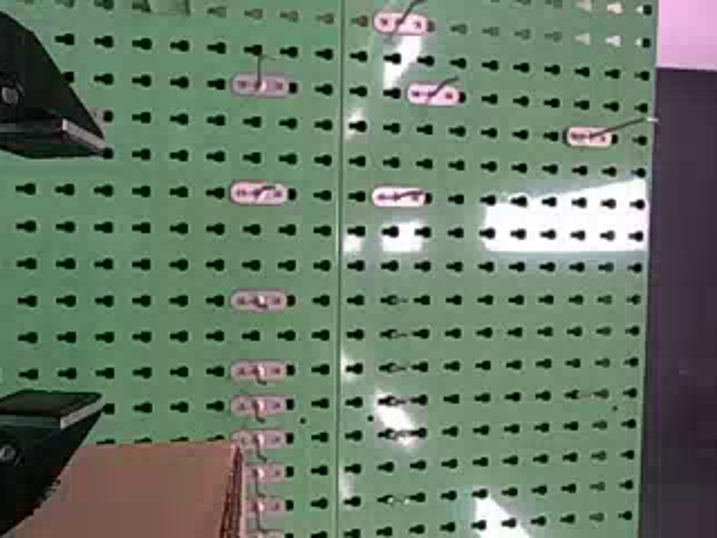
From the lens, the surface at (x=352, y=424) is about 77 centimeters away.
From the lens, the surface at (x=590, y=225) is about 84 centimeters away.
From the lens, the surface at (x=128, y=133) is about 67 centimeters away.
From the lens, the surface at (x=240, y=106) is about 70 centimeters away.
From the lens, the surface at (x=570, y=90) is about 82 centimeters away.
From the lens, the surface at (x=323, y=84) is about 73 centimeters away.
